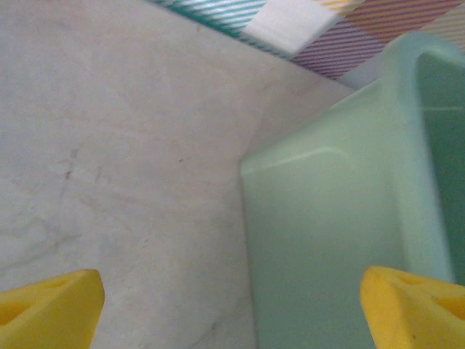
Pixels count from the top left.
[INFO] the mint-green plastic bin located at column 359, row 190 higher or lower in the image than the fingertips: higher
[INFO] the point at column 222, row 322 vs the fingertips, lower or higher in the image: lower
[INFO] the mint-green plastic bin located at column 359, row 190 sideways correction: 7.8 centimetres to the right
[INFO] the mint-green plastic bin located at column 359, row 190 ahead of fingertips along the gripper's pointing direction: 8.1 centimetres
